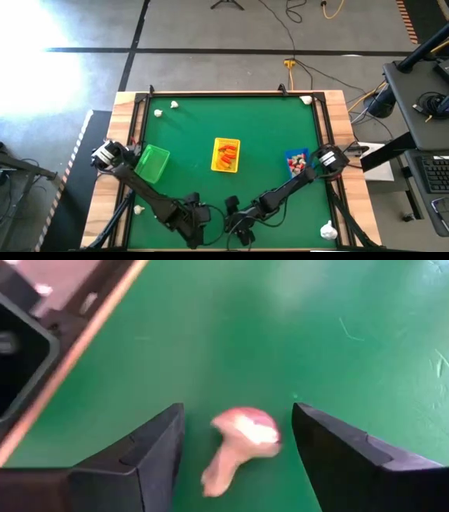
Please report the distance between the lens and the pink mushroom @ (241, 439). (in centimetres) A rough figure will do. Spell it out.

nine centimetres

